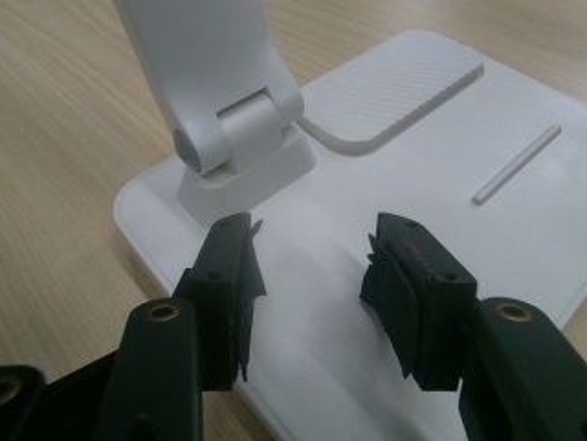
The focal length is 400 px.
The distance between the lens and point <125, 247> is 14 centimeters.
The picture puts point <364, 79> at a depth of 16 centimeters.
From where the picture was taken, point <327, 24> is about 24 centimeters away.
